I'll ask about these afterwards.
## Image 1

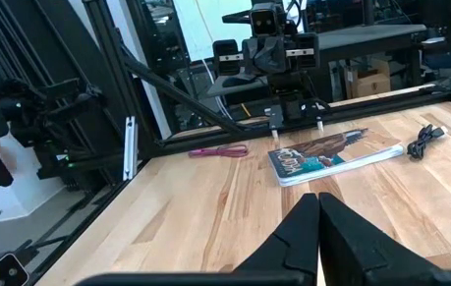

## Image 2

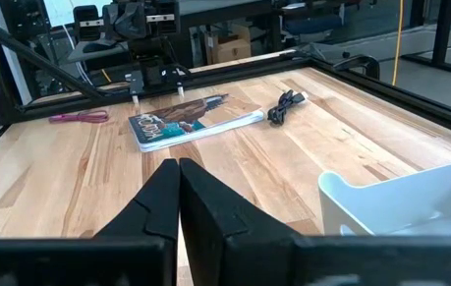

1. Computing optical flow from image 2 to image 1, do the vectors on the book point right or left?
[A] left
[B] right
[B]
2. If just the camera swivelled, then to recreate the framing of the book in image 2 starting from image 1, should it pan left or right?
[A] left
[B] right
[B]
